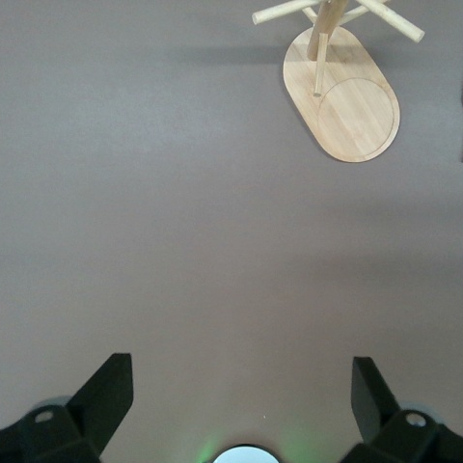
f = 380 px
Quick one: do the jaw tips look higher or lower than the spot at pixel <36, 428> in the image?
higher
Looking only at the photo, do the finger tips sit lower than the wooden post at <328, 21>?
yes
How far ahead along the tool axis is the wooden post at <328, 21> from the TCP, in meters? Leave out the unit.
0.264
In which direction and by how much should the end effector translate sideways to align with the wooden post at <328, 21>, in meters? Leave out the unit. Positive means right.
0.077
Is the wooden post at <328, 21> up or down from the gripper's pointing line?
up
